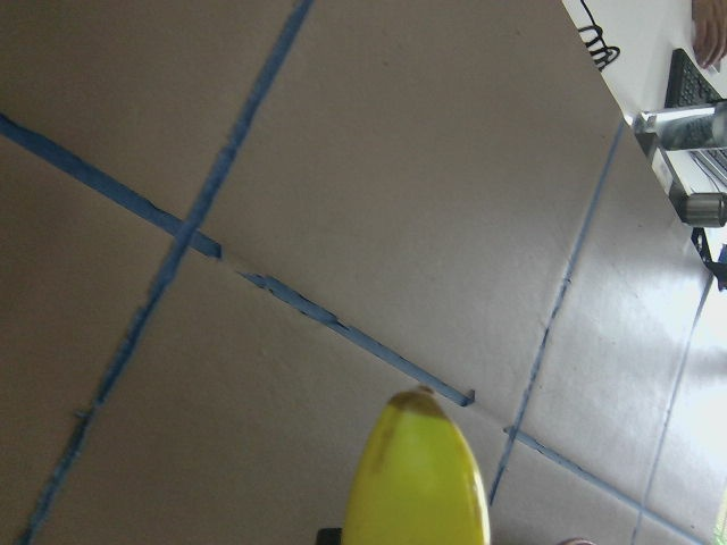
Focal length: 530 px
distance camera the spot at pixel (383,450)
Answer:
8.9 inches.
Which one is more distant from the lens: the spot at pixel (47,501) or the spot at pixel (225,509)?
Answer:
The spot at pixel (225,509).
I'm trying to figure out if the spot at pixel (382,455) or the spot at pixel (329,142) is closer to the camera. Which?
Answer:
The spot at pixel (382,455).
From the camera, how far is the spot at pixel (603,379)?
Answer:
26.5 inches.
How much is the distance from the spot at pixel (225,509) to the spot at pixel (603,379)?
Answer:
20.3 inches.
Depth of the spot at pixel (259,486) from the viewer?
Answer:
14.0 inches.
